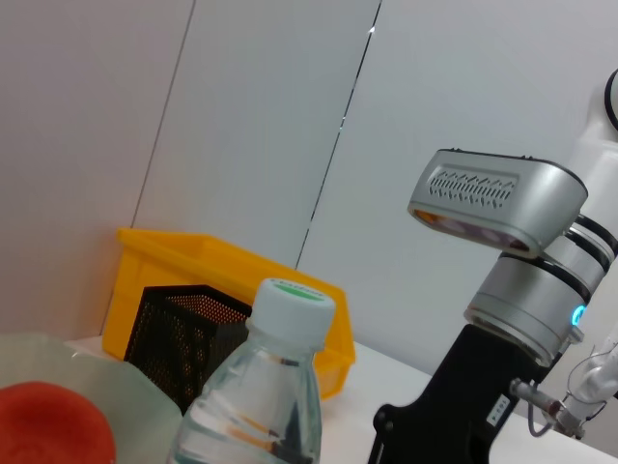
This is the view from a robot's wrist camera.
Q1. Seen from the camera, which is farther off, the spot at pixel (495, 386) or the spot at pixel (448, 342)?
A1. spot at pixel (448, 342)

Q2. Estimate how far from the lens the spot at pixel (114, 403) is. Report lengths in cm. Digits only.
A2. 39.8

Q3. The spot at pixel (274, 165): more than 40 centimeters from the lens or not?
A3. Yes.

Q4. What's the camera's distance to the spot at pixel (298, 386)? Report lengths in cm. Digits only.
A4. 22.9

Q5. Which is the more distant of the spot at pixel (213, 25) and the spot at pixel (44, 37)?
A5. spot at pixel (213, 25)

